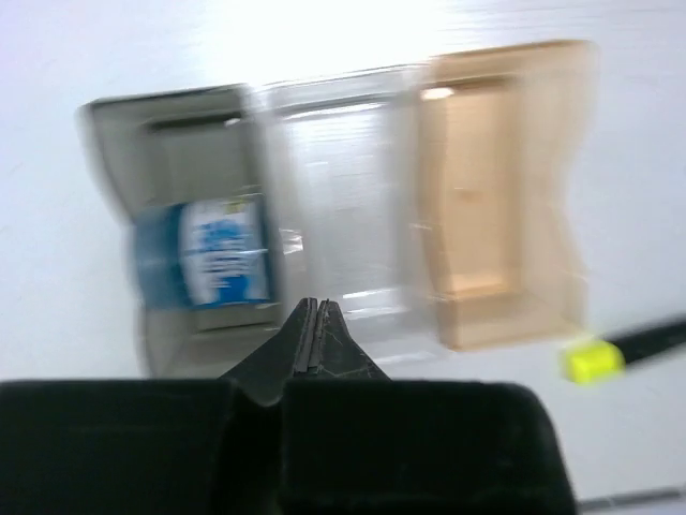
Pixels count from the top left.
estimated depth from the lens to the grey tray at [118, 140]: 22.5 cm.
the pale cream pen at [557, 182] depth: Not found.
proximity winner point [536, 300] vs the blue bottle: The blue bottle.
